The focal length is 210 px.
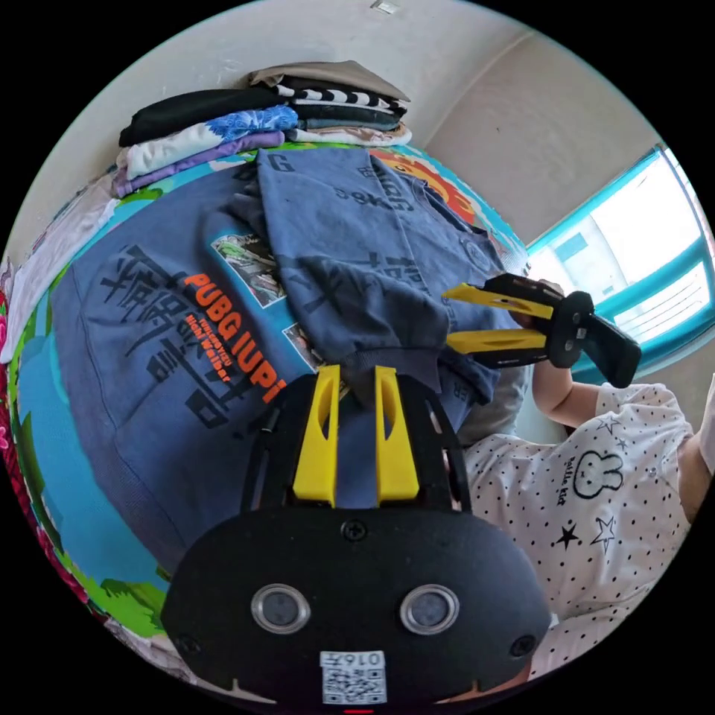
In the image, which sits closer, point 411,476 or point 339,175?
point 411,476

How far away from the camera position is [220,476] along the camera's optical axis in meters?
0.147

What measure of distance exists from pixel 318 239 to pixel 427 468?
269mm

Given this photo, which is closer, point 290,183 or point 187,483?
point 187,483

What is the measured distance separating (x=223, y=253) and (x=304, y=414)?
0.738 ft

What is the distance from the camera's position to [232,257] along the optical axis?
0.642 feet

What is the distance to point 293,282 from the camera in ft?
0.669

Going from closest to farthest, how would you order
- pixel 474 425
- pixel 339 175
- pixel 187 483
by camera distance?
pixel 187 483
pixel 339 175
pixel 474 425

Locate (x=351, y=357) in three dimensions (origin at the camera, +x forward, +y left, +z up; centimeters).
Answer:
(20.3, 0.8, 0.6)

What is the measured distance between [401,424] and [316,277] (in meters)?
0.186

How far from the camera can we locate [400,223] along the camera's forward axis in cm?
30.0

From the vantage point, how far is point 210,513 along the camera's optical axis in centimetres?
13.1

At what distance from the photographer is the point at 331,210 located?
25.5 cm

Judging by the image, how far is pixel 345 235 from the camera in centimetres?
25.1

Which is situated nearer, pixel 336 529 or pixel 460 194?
pixel 336 529

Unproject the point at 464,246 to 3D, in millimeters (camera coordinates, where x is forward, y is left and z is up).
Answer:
(345, -208, 232)

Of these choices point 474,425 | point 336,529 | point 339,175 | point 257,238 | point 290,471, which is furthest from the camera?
point 474,425

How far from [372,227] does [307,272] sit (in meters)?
0.140

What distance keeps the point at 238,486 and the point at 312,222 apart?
314 mm

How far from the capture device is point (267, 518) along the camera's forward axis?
4.6 centimetres

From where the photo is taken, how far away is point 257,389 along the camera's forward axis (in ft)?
0.593

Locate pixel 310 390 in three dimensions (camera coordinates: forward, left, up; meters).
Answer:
(0.101, 0.024, -0.013)

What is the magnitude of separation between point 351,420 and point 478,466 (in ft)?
1.266
